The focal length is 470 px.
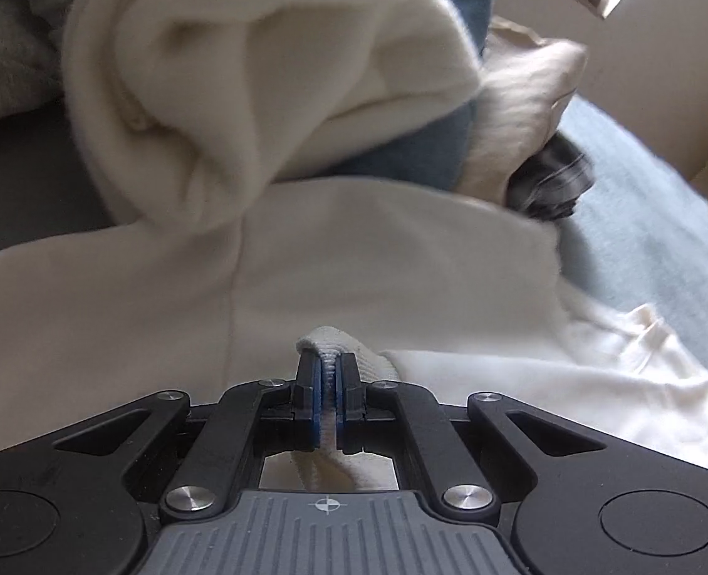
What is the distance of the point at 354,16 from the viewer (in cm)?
19.4

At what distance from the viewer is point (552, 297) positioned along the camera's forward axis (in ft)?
0.996

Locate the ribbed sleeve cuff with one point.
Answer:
(346, 344)

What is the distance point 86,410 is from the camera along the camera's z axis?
15.1 centimetres

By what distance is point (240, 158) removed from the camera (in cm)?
18.0

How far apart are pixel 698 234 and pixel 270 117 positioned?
0.826 meters

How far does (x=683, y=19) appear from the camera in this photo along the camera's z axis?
42.55 inches

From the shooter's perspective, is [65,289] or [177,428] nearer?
[177,428]

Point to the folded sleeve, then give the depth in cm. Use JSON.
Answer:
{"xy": [609, 392], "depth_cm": 28.9}

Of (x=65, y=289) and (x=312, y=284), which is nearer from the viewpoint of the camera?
(x=65, y=289)

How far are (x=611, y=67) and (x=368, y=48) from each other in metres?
1.497

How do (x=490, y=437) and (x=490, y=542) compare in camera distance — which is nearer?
(x=490, y=542)

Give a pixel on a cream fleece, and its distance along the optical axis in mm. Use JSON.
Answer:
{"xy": [264, 47], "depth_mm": 184}

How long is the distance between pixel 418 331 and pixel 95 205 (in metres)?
0.175

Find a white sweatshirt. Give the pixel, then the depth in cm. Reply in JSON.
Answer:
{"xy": [89, 292], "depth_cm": 16.4}

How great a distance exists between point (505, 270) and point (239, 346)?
0.168m

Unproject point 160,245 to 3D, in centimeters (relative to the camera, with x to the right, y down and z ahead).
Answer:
(-7.9, -1.6, 18.0)

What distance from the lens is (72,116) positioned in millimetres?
165

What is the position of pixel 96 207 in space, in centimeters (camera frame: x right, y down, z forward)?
(-12.4, -3.7, 20.0)

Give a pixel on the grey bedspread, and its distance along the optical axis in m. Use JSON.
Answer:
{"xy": [660, 215], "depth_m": 0.610}

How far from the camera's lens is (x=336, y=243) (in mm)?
228

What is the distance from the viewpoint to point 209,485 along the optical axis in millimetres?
64
